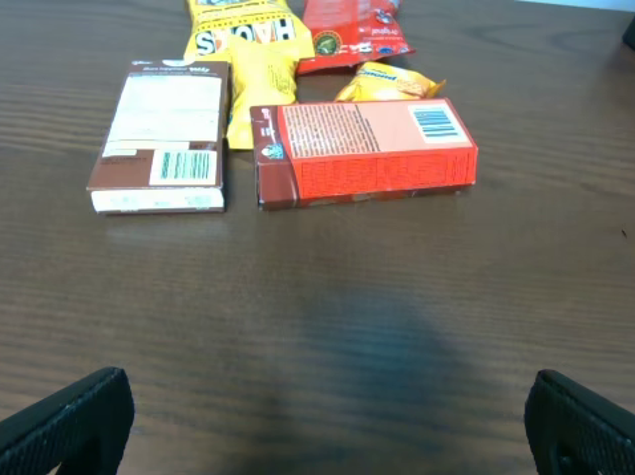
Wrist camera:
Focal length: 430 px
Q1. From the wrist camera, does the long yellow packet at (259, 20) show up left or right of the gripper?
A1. The long yellow packet at (259, 20)? left.

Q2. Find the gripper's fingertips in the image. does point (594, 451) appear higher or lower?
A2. In the image, point (594, 451) appears lower than the gripper's fingertips.

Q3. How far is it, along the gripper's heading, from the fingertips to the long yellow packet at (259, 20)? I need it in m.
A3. 0.357 metres from the fingertips.

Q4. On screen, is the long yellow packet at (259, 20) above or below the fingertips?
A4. In the picture, the long yellow packet at (259, 20) is above the fingertips.

